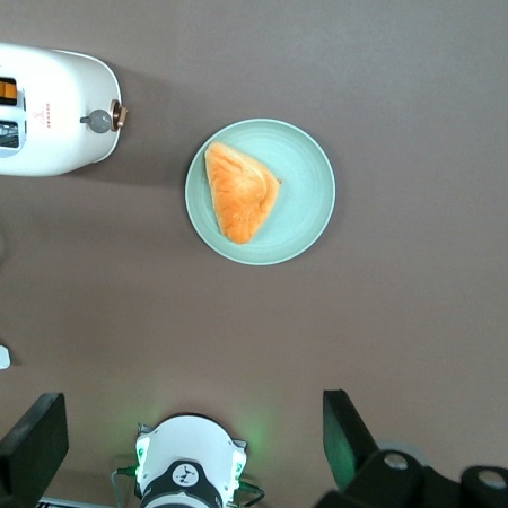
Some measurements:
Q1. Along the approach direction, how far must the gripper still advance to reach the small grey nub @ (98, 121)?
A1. about 312 millimeters

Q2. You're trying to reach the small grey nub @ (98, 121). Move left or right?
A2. left

